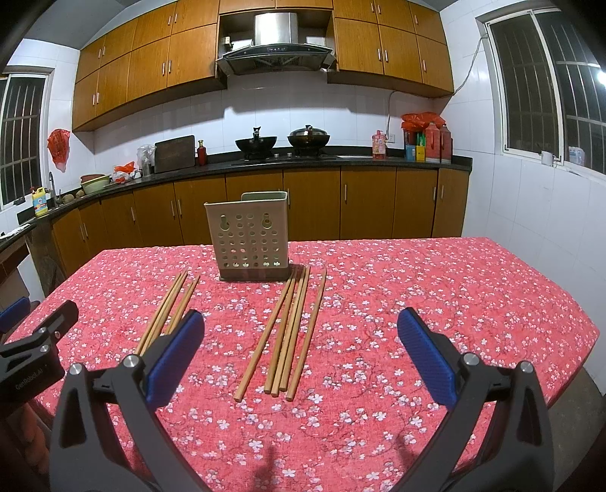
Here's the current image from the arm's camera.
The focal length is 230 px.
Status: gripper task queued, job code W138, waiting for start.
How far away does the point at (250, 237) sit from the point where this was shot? The depth is 0.373 m.
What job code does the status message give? W138
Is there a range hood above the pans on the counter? Yes, there is.
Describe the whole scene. This is a kitchen with wooden cabinets above and below a dark counter that has pans and bottles on it. In front is a table with a red floral cloth, holding a perforated container and several chopsticks. Dark gripper parts with blue pads reach in from the bottom of the view.
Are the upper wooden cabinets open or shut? The upper wooden cabinets are shut.
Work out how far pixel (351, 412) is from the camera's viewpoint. The camera is 0.177 m from pixel (351, 412).
